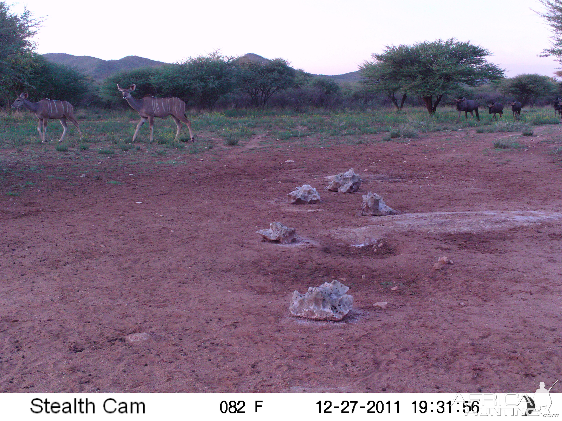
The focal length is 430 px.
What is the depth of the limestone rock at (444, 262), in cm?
459.0
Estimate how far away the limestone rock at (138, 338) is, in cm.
307.8
